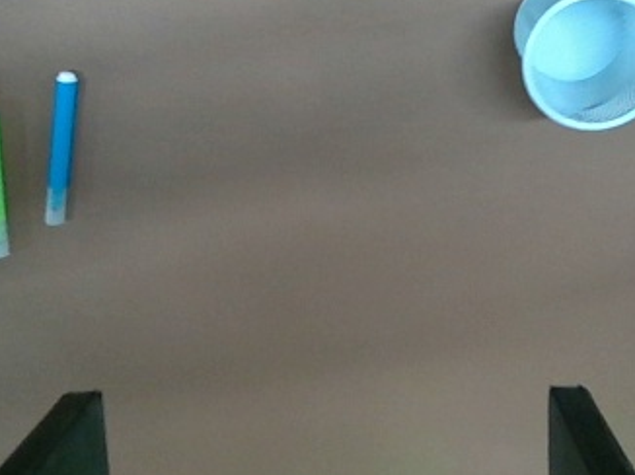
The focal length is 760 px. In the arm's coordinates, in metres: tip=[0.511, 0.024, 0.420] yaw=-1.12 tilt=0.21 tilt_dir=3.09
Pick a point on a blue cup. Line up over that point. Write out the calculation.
Blue cup: pixel (593, 43)
Where the gripper would land: (415, 42)
Error right in the image ≈ 0.129 m
Error up in the image ≈ 0.003 m
Image right, in the arm's axes = (cos(yaw), sin(yaw)) = (cos(-1.12), sin(-1.12)) = (0.436, -0.900)
Image up, in the arm's axes = (-sin(yaw), cos(yaw)) = (0.900, 0.436)
Move = error right * image right + error up * image up = 0.129 * (0.436, -0.900) + 0.003 * (0.900, 0.436) = (0.059, -0.115) m
Goal = tip + move = (0.511, 0.024) + (0.059, -0.115) = (0.570, -0.091) m
Distance to move = sqrt(0.059^2 + (-0.115)^2) = 0.129 m
Lined up before moving (within 0.02 m)? 0.129 >= 0.02, so no
